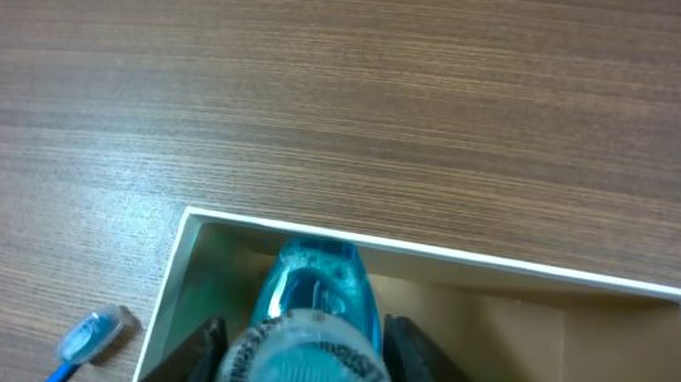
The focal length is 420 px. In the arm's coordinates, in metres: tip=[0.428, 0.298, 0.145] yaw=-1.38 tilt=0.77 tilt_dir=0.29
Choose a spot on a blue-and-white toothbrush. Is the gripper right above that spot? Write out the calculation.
Blue-and-white toothbrush: at (90, 336)
Where the gripper would land: (315, 333)
Offset right in the image ≈ -0.141 m
Offset up in the image ≈ -0.005 m
Image right, in the arm's axes = (cos(yaw), sin(yaw)) = (cos(-1.38), sin(-1.38)) = (0.190, -0.982)
Image up, in the arm's axes = (-sin(yaw), cos(yaw)) = (0.982, 0.190)
Move = offset right × image right + offset up × image up = -0.141 × (0.190, -0.982) + (-0.005) × (0.982, 0.190) = (-0.032, 0.138) m
New position = tip + move = (0.428, 0.298) + (-0.032, 0.138) = (0.396, 0.436) m
Length of the move = √((-0.032)² + 0.138²) = 0.142 m
Lined up (within 0.02 m)? 0.142 ≥ 0.02, so no
